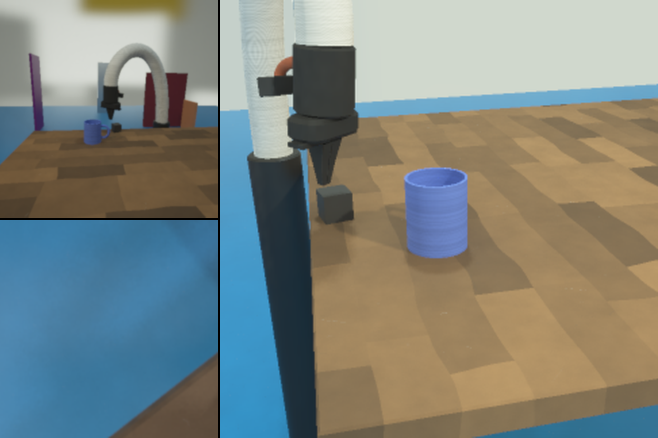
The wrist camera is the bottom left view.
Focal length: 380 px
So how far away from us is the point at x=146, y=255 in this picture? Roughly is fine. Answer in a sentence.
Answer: The camera depth at the point at x=146, y=255 is 34 inches.
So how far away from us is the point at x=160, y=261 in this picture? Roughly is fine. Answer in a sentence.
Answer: The camera depth at the point at x=160, y=261 is 33 inches.
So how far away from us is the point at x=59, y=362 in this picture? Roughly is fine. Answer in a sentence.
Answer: The camera depth at the point at x=59, y=362 is 37 inches.
